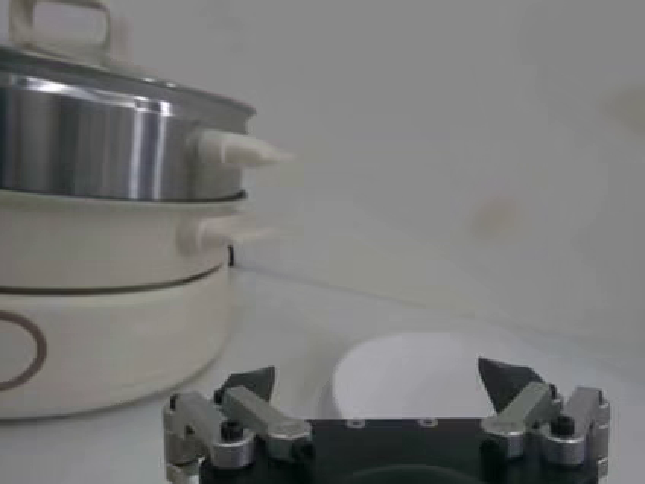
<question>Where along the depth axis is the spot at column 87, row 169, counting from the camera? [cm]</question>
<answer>30.1</answer>
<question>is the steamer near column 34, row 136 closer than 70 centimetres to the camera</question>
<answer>yes</answer>
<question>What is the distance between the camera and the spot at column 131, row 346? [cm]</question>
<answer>34.5</answer>
